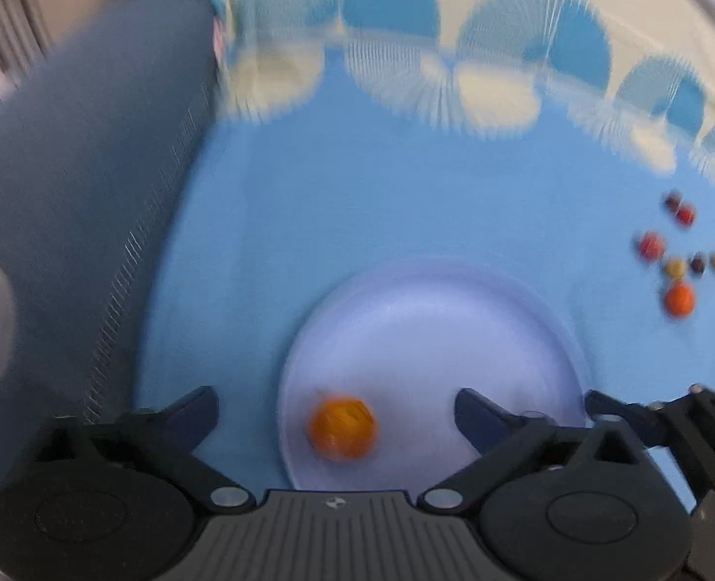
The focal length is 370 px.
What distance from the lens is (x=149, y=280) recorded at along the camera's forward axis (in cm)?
23.8

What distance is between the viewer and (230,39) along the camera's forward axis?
369 mm

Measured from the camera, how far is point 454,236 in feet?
0.978

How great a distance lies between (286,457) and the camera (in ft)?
0.589

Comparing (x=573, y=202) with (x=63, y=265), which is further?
(x=573, y=202)

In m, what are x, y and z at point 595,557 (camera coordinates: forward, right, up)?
(0.036, 0.039, -0.042)

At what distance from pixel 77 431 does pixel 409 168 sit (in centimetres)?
33.3

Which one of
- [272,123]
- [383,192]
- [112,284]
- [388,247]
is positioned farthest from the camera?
[272,123]

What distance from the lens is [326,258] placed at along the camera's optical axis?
0.277 metres

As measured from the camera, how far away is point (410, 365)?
9.18 inches

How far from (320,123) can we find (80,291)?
0.973 feet

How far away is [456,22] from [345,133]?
260 millimetres

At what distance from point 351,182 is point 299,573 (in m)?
0.314

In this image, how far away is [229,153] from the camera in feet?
1.079

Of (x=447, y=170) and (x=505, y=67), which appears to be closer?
(x=447, y=170)

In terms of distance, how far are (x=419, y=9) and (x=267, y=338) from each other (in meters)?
0.460

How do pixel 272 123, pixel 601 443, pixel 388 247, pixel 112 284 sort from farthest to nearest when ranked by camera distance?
1. pixel 272 123
2. pixel 388 247
3. pixel 112 284
4. pixel 601 443

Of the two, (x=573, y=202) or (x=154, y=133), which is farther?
(x=573, y=202)

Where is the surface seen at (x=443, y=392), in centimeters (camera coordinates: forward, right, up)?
(22.6, 5.6, -6.6)

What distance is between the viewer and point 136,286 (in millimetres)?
226

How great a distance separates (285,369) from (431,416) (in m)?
0.096

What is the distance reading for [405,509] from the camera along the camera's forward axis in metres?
0.056

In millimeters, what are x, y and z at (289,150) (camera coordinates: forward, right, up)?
(340, -66, 141)
